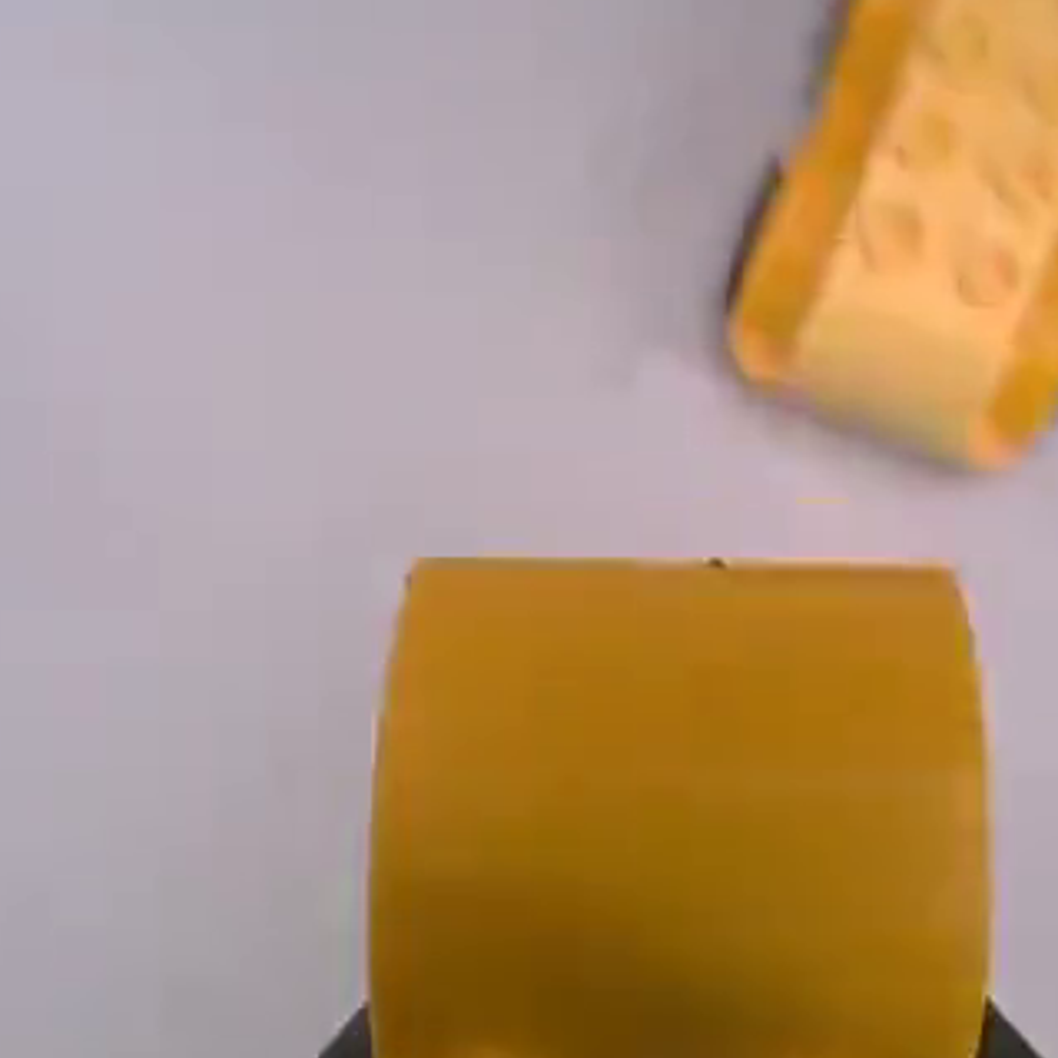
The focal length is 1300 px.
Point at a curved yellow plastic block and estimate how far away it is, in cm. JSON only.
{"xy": [684, 824], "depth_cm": 6.8}
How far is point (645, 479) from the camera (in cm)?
23.8
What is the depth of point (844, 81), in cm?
21.1
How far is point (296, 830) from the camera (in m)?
0.237
